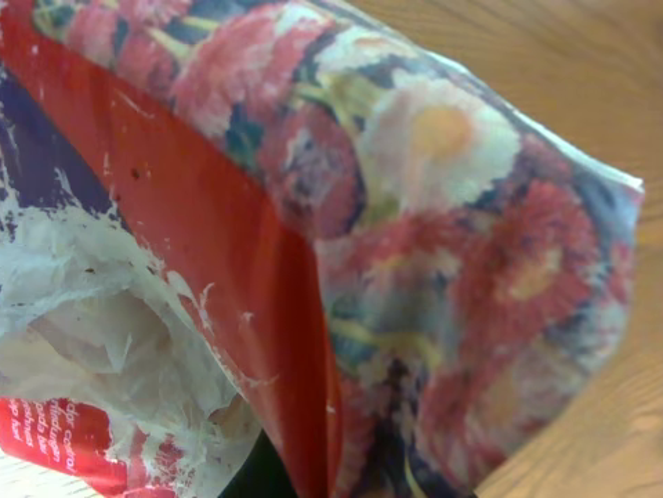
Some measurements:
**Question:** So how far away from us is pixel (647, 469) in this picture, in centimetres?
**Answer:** 47.1 cm

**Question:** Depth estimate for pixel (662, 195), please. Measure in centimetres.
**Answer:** 50.0 cm

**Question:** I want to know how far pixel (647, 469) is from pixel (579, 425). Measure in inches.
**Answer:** 6.1 in

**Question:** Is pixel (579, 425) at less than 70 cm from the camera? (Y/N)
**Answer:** Y

